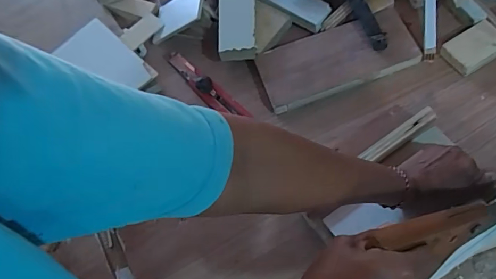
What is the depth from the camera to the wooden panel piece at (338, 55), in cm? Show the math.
Edges: (263, 86), (409, 33)
Physical span across the view ≈ 21.2 cm
Span in pixels = sqrt((409 - 263)^2 + (86 - 33)^2) = 155 px
Focal length ≈ 420 px
Depth = focal length * physical span / span in pixels = 420 * 21.2 / 155 = 57.4 cm
